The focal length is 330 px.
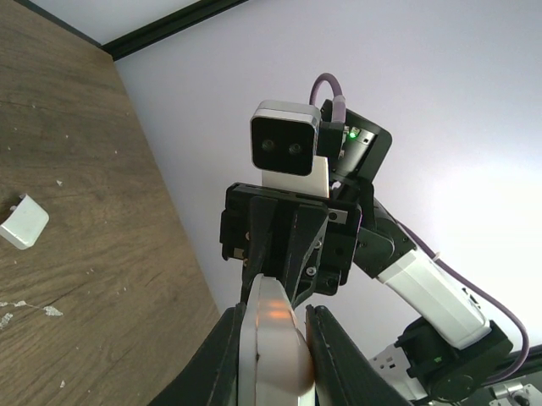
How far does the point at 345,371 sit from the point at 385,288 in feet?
2.519

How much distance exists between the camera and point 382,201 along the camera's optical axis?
76.2 cm

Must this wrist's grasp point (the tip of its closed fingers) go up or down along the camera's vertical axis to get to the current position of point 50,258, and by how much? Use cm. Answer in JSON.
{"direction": "down", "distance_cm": 2.3}

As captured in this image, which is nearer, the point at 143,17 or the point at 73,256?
the point at 73,256

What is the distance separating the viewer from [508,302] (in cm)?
76.9

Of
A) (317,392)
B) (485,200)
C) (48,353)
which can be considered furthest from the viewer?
(485,200)

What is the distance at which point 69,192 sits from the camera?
1.410 feet

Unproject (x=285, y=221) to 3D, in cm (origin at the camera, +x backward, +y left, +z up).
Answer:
(-23.2, -0.8, -1.1)

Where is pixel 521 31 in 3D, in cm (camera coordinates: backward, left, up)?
(-71.0, -53.4, 37.7)

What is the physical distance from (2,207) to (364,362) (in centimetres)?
39.5

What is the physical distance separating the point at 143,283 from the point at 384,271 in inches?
14.47

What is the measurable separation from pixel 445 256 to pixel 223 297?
53.5 cm

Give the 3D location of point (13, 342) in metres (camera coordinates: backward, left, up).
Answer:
(-0.291, 0.232, -0.121)

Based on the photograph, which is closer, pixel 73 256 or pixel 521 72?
pixel 73 256

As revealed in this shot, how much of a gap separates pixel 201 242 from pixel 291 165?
2.020 feet

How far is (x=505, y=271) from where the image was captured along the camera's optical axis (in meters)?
0.761

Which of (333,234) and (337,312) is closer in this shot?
(333,234)

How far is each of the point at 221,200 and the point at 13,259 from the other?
0.484 m

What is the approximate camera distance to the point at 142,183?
637 millimetres

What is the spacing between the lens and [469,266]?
30.22 inches

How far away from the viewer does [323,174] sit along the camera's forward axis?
237 mm

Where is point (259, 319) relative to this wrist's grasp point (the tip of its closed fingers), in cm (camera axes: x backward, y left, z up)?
(1.5, 0.4, 0.7)

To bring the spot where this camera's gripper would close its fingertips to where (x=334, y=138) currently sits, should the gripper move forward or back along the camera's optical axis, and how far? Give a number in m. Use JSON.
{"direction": "forward", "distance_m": 0.118}

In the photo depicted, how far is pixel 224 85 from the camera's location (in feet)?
2.483

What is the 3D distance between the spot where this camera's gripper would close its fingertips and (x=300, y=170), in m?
0.137

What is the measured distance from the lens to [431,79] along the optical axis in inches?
28.71

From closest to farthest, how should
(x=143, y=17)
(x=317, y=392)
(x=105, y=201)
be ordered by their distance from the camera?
(x=317, y=392) → (x=105, y=201) → (x=143, y=17)
